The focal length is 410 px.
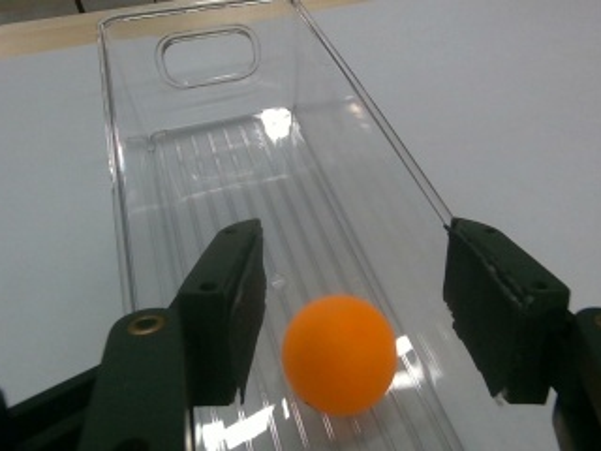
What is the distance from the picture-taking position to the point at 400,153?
0.246 metres

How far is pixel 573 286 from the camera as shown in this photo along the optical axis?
0.641 feet

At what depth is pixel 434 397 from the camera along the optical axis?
0.165 metres

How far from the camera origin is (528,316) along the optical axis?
0.067 m

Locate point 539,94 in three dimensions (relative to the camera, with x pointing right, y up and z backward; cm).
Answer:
(17.2, 9.4, -28.5)

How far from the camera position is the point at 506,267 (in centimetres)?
7.4

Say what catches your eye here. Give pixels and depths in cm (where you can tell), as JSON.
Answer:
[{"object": "bin", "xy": [209, 57], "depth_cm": 29.8}, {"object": "orange ball", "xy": [340, 356]}]

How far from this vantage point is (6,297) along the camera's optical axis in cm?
19.5

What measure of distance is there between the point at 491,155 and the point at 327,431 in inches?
7.39

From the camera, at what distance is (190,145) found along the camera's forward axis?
0.819ft

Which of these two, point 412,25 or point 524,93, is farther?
point 412,25

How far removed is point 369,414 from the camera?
0.163m

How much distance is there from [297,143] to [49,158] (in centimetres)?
14.6

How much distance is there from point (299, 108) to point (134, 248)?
138 mm

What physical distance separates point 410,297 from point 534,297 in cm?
12.8

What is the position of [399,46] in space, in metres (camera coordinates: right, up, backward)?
(0.078, 0.141, -0.317)

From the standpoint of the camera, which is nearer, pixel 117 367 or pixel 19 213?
pixel 117 367

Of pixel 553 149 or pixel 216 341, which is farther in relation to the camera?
pixel 553 149
